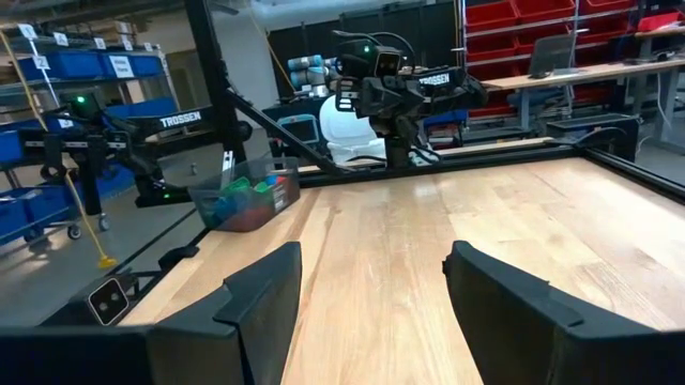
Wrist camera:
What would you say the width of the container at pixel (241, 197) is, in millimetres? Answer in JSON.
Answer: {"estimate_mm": 200}
